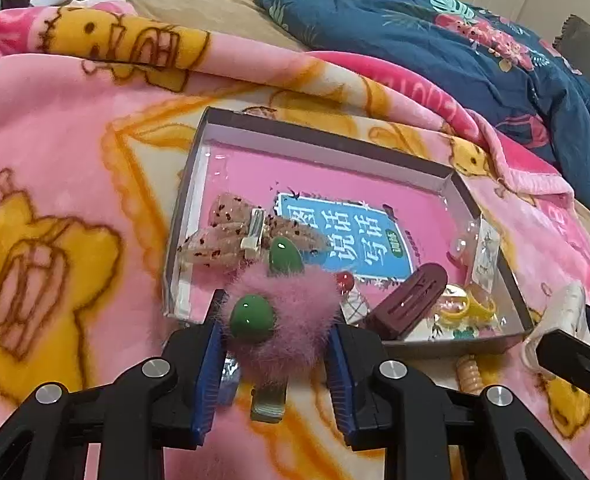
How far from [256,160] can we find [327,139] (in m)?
0.079

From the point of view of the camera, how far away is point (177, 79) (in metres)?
0.411

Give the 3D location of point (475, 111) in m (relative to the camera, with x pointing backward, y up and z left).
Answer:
(-0.574, 0.231, -0.338)

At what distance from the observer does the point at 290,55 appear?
1.389 ft

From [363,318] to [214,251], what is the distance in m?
0.116

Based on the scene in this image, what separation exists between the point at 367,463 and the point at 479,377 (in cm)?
11.7

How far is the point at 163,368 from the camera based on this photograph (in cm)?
7.7

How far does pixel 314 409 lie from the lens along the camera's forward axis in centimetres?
20.7

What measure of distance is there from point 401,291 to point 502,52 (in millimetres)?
564

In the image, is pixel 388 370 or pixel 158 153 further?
pixel 158 153

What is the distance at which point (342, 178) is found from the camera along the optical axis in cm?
37.8

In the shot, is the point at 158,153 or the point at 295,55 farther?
the point at 295,55

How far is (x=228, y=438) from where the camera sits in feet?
0.582

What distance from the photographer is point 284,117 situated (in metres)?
0.430

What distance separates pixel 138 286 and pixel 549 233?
1.761ft

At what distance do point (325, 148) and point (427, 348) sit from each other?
0.233 metres

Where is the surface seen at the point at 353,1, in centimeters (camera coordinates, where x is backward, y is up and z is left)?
(-62.3, 49.3, -13.1)

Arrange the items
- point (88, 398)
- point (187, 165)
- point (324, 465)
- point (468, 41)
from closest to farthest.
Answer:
1. point (88, 398)
2. point (324, 465)
3. point (187, 165)
4. point (468, 41)

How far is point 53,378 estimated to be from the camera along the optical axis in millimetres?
156

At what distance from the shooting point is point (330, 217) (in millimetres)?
327

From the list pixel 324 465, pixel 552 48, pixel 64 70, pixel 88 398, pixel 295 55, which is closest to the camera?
pixel 88 398

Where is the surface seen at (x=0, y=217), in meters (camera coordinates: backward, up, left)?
(-0.211, 0.013, 0.229)

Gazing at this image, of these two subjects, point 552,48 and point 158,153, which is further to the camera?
point 552,48
